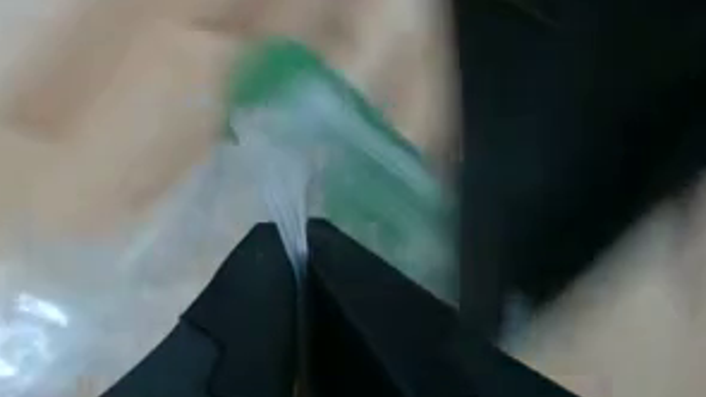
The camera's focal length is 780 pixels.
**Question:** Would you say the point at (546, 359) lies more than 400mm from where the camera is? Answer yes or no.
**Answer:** no

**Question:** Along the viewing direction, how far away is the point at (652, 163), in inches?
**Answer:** around 6.1in

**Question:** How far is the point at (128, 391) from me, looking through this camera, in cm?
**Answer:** around 6.1cm

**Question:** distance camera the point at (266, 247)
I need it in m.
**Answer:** around 0.095m

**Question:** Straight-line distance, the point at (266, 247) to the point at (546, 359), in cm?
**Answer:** around 17.8cm

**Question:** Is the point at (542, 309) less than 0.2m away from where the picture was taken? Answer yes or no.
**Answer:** yes

